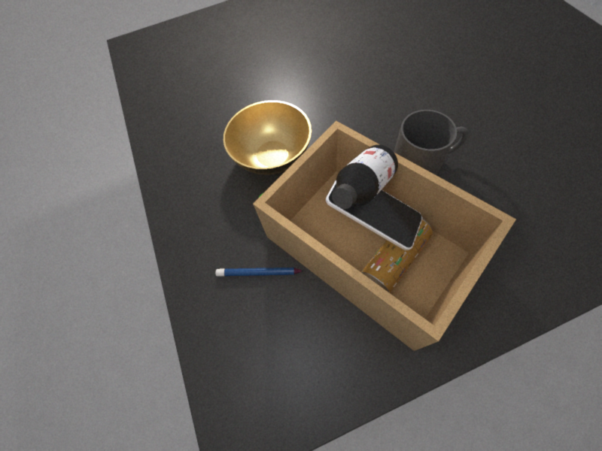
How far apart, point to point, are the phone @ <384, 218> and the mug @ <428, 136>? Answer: 0.229 metres
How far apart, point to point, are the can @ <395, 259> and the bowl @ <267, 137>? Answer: 0.373 metres
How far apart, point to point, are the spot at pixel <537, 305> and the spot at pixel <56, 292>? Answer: 1.921 metres
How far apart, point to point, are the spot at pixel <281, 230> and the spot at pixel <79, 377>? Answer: 1.469 metres
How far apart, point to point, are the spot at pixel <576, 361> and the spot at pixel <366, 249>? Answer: 1.313 metres
